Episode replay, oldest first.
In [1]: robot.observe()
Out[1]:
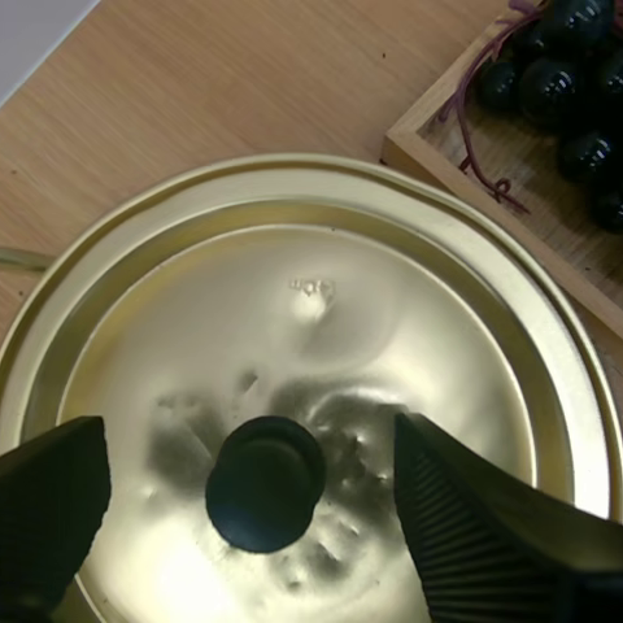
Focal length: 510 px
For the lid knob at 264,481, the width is 2.4cm.
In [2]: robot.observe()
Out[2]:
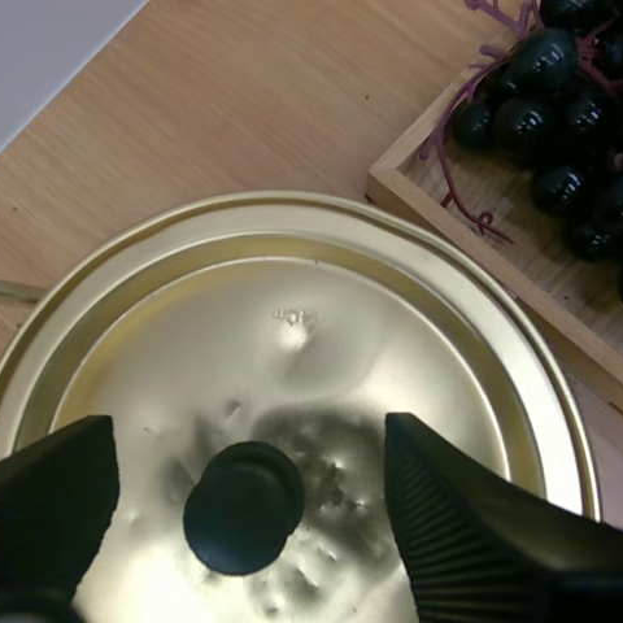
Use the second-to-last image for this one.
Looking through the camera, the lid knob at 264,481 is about 10.8cm away.
